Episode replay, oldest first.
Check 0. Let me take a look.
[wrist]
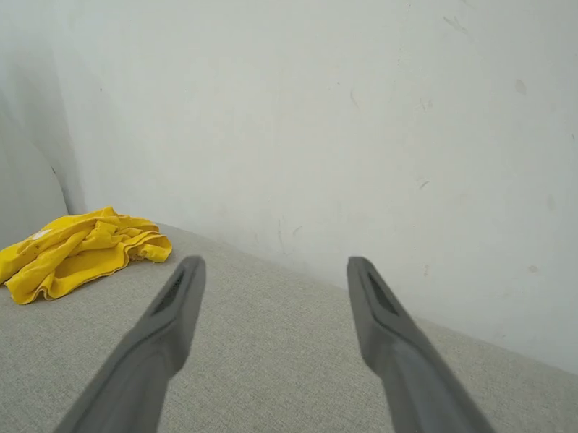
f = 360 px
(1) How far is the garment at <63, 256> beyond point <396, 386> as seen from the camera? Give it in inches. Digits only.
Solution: 14
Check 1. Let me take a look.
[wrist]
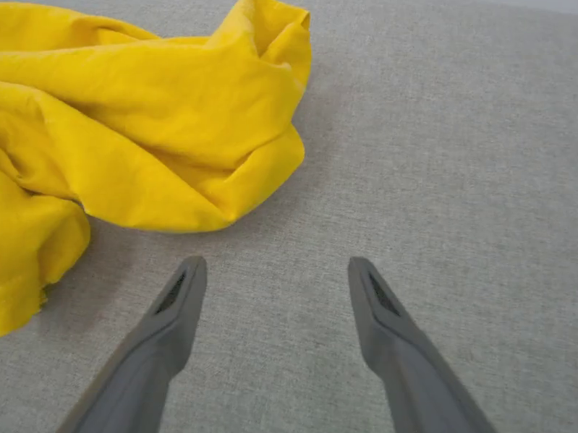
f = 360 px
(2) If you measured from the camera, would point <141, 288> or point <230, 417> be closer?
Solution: point <230, 417>
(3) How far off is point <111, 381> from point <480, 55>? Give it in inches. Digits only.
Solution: 12
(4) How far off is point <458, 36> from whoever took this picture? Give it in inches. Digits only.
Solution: 11
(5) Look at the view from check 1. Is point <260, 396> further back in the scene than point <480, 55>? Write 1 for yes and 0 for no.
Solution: 0
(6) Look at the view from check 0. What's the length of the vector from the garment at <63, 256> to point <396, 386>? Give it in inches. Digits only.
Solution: 18
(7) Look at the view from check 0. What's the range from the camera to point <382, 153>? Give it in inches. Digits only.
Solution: 20
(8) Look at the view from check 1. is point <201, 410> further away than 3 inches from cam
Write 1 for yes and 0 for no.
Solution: 1
